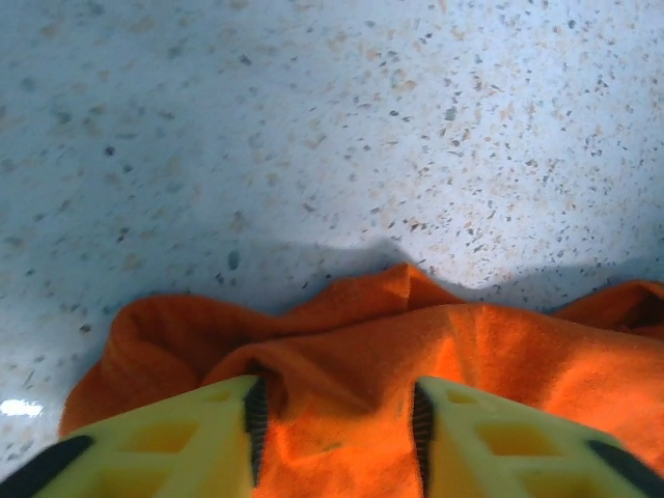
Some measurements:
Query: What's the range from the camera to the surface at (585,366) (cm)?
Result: Approx. 15cm
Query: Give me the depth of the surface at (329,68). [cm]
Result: Approx. 11cm
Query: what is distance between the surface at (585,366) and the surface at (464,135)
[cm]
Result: Approx. 10cm
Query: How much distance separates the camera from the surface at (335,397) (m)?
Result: Approx. 0.11m
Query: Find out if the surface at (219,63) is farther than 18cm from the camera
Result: Nope
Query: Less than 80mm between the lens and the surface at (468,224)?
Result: Nope
